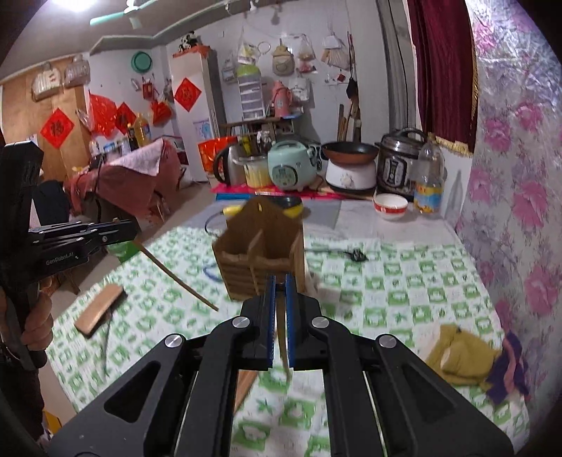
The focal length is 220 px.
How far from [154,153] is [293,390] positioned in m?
1.967

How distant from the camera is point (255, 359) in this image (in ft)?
0.214

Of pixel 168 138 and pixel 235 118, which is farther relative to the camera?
pixel 168 138

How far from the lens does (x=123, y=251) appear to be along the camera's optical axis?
1.216 m

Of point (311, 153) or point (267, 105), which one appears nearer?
point (311, 153)

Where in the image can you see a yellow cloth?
[460, 352]

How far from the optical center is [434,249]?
462 millimetres

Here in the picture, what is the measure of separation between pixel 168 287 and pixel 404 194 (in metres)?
0.874

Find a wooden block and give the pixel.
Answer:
(100, 309)

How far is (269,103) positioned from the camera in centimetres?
201.8

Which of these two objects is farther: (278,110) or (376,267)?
(278,110)

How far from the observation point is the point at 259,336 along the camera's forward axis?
7.6 centimetres

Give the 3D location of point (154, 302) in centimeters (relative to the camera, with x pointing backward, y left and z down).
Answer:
(-40.2, 28.2, 17.2)

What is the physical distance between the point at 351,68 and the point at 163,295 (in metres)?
2.423

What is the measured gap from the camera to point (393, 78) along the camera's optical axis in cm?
156.8

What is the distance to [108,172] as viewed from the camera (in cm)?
116.9

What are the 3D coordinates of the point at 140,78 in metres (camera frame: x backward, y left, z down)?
(-1.954, 1.904, -1.988)

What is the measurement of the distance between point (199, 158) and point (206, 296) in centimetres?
248.3

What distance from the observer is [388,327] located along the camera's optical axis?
0.990ft
